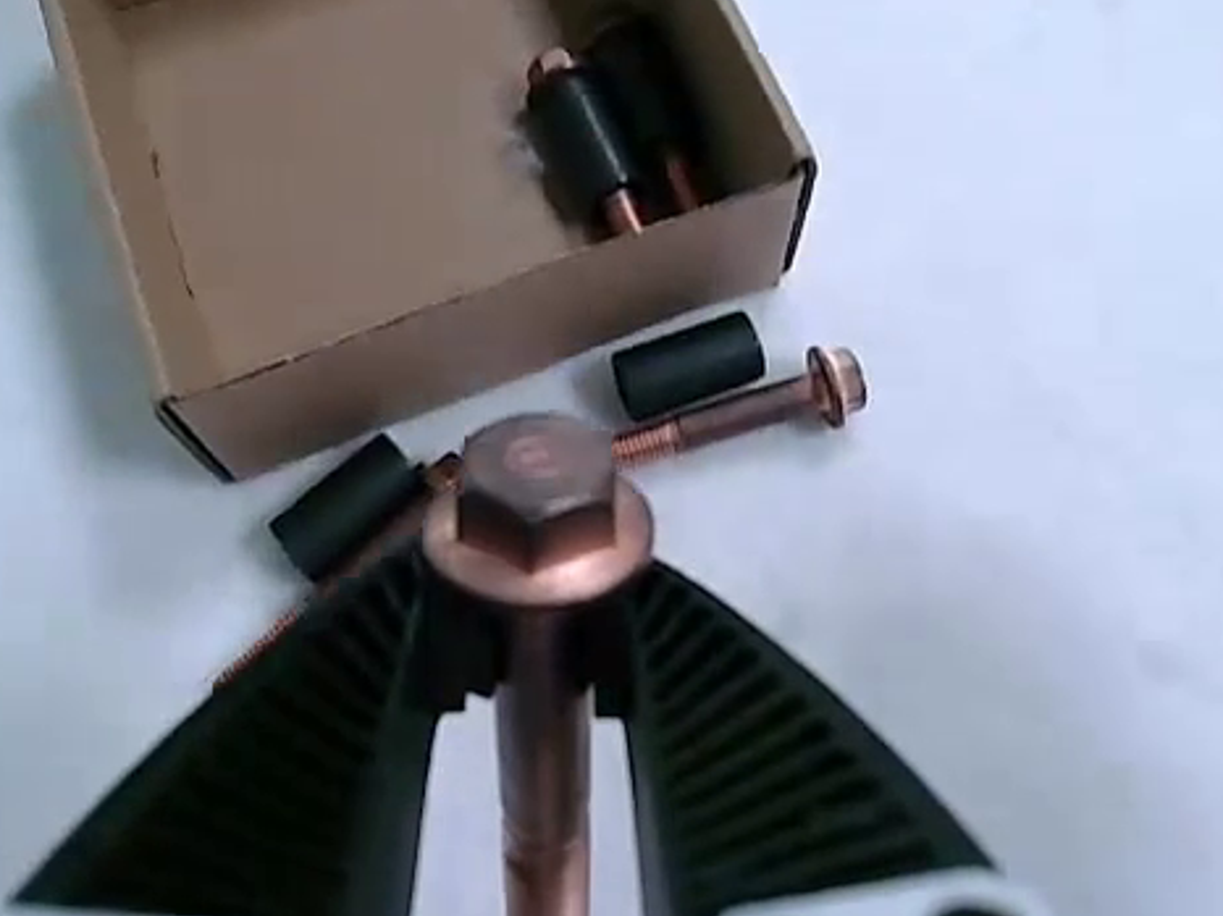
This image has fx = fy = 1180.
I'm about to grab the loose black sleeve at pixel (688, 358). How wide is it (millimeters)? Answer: around 18 mm
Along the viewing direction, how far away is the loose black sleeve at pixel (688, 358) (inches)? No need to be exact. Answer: around 11 in
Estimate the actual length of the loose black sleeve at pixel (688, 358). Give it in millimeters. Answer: around 36 mm
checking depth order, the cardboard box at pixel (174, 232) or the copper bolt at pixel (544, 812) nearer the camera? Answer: the copper bolt
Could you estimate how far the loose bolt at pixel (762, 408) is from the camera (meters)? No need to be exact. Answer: around 0.28 m
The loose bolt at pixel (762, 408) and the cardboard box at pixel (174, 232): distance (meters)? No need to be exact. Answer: around 0.16 m
